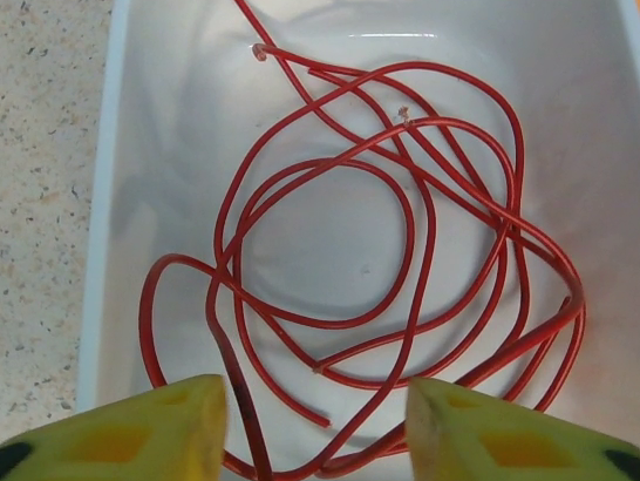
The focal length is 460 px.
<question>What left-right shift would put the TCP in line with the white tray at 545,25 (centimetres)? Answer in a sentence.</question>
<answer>In the left-right direction, the white tray at 545,25 is displaced from the claw by 8.5 cm right.</answer>
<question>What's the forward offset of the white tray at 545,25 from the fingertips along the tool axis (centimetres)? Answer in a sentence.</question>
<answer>In the pointing direction, the distance still to close between the jaws and the white tray at 545,25 is 12.0 cm.</answer>
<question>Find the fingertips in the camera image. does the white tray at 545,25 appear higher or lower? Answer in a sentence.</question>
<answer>The white tray at 545,25 is higher in the camera image.</answer>
